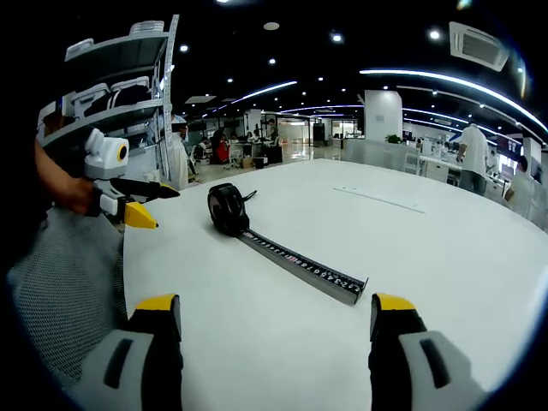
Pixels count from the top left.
Between point [421, 126] and point [338, 348], what's the distance? (Unit: centimetres) A rough figure will do. Write numbers in words.
Seven hundred five centimetres
whats closer to the camera point [318, 127] or point [174, 163]
Point [174, 163]
distance from camera to point [421, 126]? (Unit: centimetres) A rough figure will do. Write numbers in words.
Four hundred twenty-one centimetres
Is point [250, 363] farther from the camera than point [387, 106], or is it the other way around?
Point [387, 106]
Point [304, 346] is how far from the camera? (Unit: centimetres) A rough figure will do. Write numbers in words.
Thirteen centimetres
